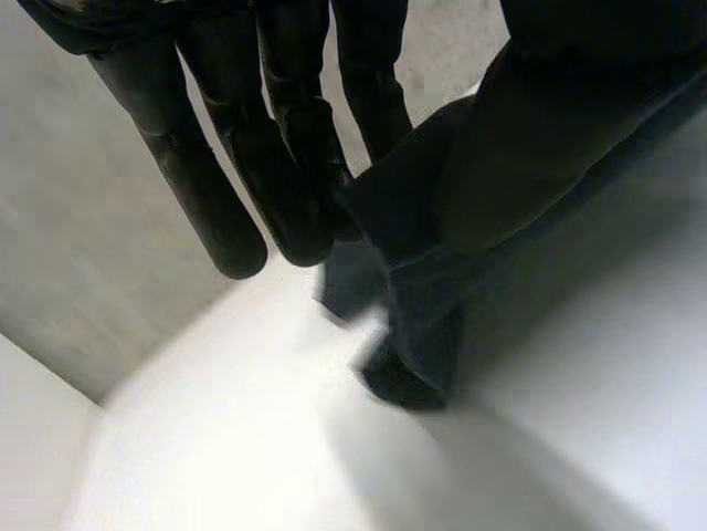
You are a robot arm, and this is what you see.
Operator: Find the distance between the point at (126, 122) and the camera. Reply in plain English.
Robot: Close to 64.3 centimeters.
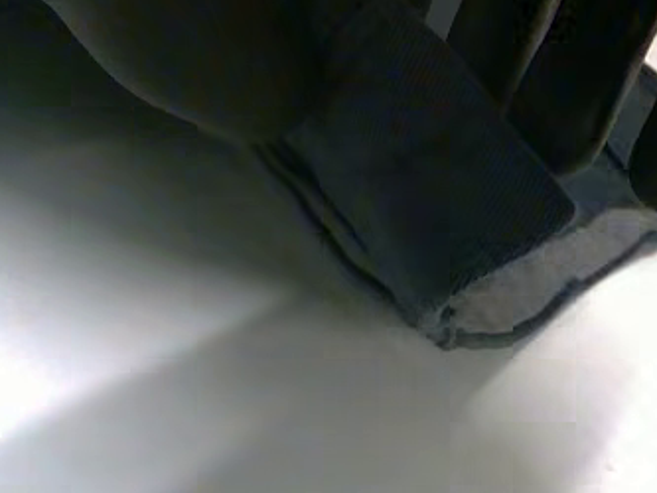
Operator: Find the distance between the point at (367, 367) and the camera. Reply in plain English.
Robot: Close to 24.1 centimeters.
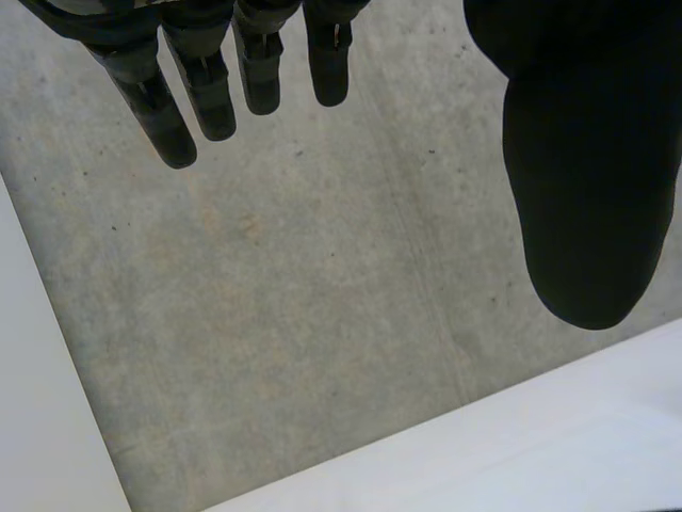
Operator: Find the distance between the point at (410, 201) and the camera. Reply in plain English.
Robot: Close to 69.8 centimeters.
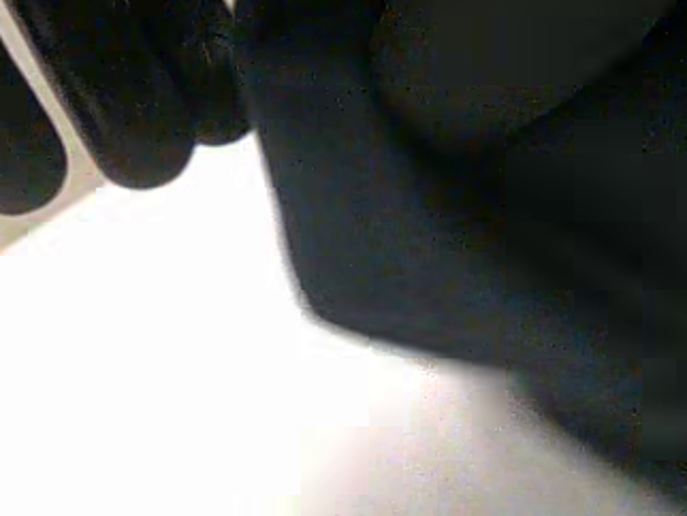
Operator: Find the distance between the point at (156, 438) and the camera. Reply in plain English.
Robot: Close to 38.4 centimeters.
